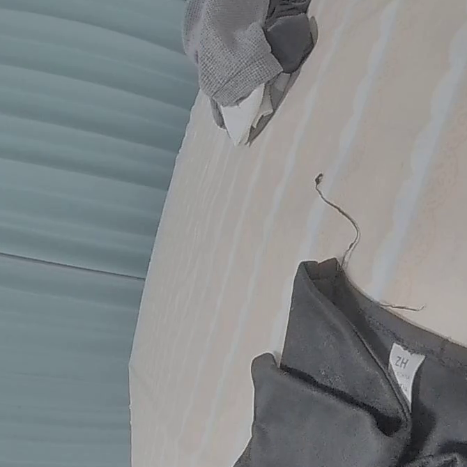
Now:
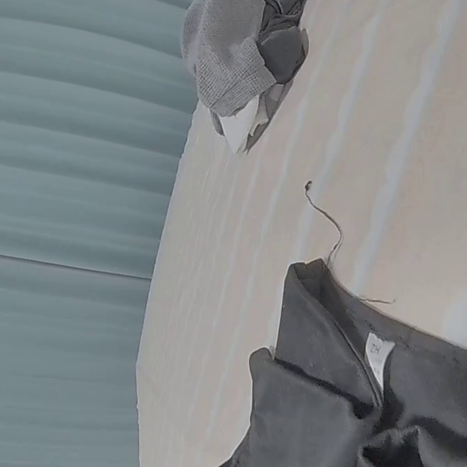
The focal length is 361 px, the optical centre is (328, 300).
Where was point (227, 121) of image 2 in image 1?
[229, 112]
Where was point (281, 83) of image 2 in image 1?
[288, 72]
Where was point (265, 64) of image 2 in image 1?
[272, 51]
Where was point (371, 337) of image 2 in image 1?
[396, 347]
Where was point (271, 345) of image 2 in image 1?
[276, 350]
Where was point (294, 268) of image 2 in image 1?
[305, 266]
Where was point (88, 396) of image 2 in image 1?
[82, 394]
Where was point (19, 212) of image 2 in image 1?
[15, 207]
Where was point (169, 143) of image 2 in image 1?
[169, 139]
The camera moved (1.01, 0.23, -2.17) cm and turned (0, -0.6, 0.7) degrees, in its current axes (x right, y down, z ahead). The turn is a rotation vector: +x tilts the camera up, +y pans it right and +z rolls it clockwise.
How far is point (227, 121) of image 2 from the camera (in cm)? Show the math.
In image 1: (229, 112)
Lens distortion: too large to triangulate
Depth ~ 38.5 cm
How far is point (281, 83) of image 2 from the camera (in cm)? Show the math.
In image 1: (288, 72)
Lens distortion: too large to triangulate
Depth ~ 34.4 cm
